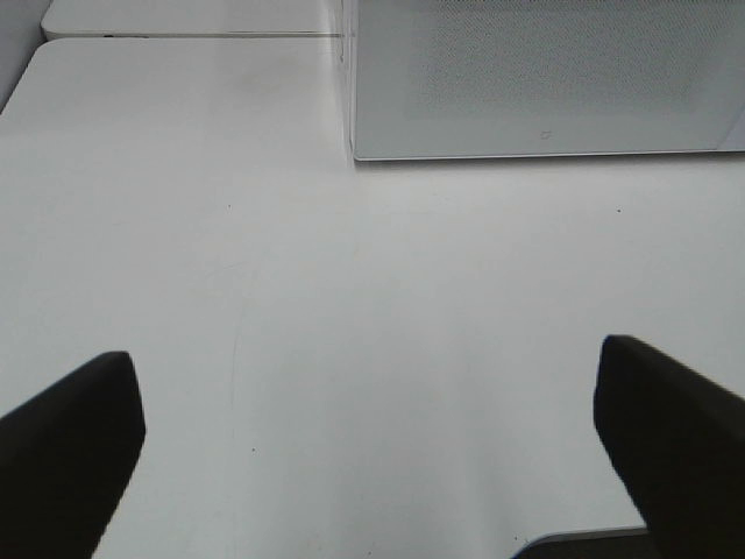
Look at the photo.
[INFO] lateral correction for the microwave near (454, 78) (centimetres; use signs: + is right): +7
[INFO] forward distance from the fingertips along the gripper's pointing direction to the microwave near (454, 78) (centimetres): 39
